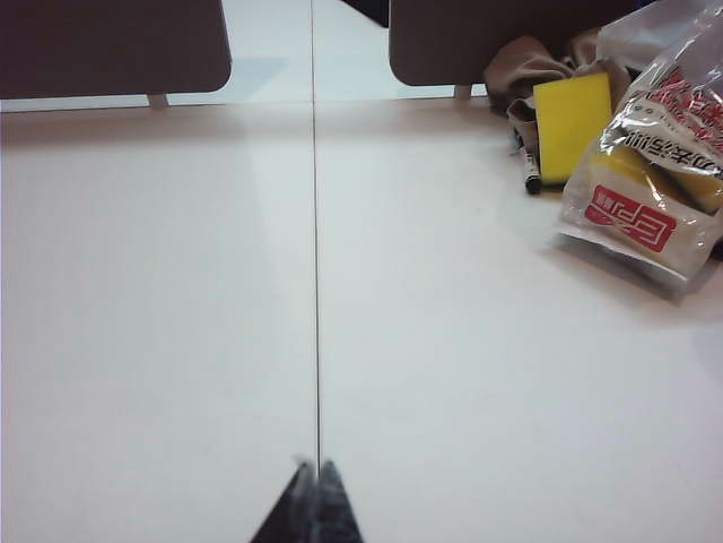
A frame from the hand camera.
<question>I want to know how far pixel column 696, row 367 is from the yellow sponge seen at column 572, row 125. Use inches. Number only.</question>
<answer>10.3</answer>
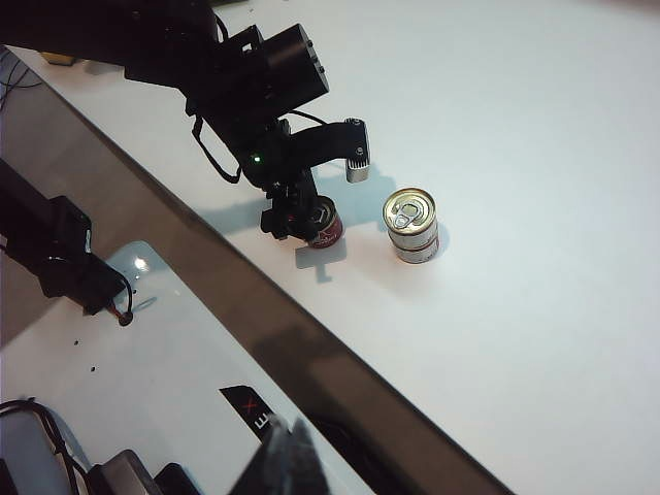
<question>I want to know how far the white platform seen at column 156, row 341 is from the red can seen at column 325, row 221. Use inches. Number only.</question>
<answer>9.9</answer>
